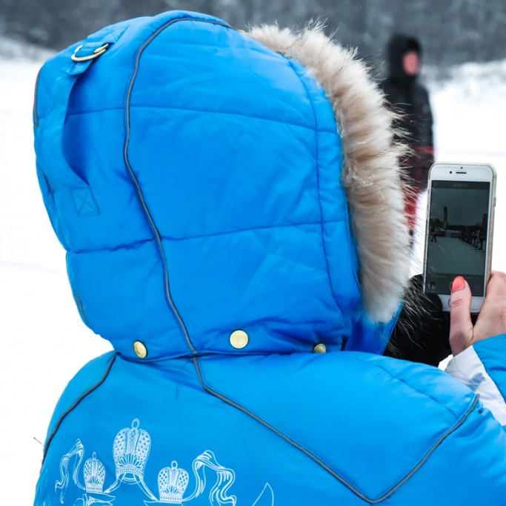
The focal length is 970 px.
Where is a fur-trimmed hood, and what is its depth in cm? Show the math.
Location: (223, 190)
Edges: (41, 78), (401, 293)
Size in pixels = √((401 - 41)² + (293 - 78)²) = 419 px
True size ≈ 37.5 cm
Distance = focal length × true size / size in pixels = 970 × 37.5 / 419 = 86.8 cm
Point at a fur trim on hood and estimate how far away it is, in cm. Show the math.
Location: (359, 161)
Edges: (316, 25), (395, 312)
Size in pixels = √((395 - 316)² + (312 - 25)²) = 298 px
True size ≈ 28.4 cm
Distance = focal length × true size / size in pixels = 970 × 28.4 / 298 = 92.4 cm
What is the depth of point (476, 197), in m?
1.162
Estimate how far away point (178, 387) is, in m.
0.873
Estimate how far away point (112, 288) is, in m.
0.873
